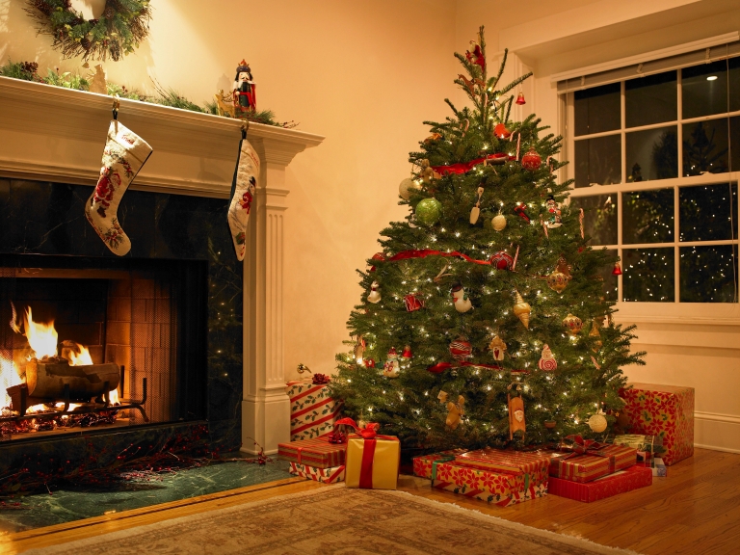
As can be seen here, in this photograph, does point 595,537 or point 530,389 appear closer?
point 595,537

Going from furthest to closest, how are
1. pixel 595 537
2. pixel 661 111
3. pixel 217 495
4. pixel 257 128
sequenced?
pixel 661 111 → pixel 257 128 → pixel 217 495 → pixel 595 537

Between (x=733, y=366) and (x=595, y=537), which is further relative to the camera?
(x=733, y=366)

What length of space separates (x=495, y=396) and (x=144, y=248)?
184 cm

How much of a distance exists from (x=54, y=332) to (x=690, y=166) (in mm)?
3832

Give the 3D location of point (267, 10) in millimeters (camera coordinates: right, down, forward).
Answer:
(-616, -1605, 4336)

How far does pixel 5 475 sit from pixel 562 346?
2.52 metres

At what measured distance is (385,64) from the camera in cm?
502

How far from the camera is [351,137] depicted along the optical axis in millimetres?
4797

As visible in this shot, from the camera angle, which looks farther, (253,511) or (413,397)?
(413,397)

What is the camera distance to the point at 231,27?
163 inches

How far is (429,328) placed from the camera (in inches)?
134

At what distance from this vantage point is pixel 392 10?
508 centimetres

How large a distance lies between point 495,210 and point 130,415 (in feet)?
7.01

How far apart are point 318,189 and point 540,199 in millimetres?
1611

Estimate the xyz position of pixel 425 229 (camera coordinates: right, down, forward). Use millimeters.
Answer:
(270, -232, 3518)

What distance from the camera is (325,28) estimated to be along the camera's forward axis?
466cm

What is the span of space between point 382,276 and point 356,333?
0.35 m

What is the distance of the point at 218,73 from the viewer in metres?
4.08

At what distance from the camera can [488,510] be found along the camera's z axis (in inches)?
115

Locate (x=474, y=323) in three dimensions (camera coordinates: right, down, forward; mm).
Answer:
(472, 207, 3262)

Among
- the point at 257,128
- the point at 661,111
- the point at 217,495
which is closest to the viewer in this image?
the point at 217,495

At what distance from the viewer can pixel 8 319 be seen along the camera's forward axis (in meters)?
3.30
